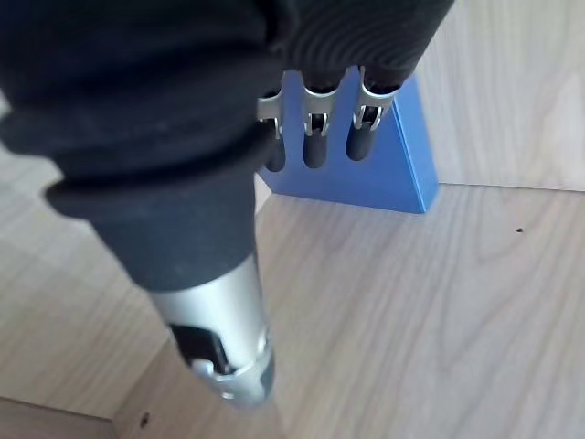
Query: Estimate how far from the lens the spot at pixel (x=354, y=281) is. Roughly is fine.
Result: approx. 29 cm
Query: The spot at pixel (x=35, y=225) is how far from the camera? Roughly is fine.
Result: approx. 26 cm
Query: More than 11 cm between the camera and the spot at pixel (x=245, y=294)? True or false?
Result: false
